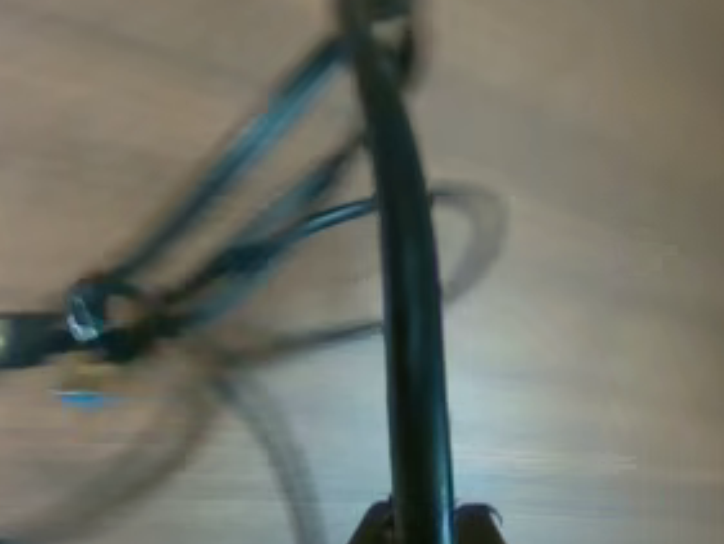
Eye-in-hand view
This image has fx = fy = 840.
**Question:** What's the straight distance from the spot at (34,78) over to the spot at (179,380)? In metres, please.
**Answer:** 0.124 metres

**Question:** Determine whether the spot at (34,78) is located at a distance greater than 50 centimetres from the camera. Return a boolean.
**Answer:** false

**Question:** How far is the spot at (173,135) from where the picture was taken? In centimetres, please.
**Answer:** 33.7 centimetres

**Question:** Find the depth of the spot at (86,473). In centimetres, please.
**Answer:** 31.8 centimetres

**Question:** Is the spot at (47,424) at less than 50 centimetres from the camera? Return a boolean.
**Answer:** true

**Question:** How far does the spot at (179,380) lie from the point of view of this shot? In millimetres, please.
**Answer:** 337 millimetres

